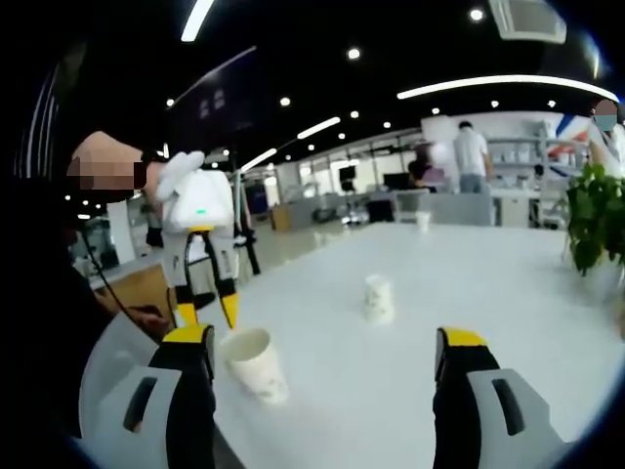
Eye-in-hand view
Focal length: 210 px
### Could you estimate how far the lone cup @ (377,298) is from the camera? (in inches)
about 14.6 in

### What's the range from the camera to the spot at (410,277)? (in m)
about 0.531 m

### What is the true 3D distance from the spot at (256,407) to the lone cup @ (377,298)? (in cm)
about 28.6 cm

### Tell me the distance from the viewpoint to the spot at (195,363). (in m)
about 0.063 m

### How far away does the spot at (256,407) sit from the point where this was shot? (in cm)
about 21.3 cm

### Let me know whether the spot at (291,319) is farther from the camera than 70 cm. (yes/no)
no

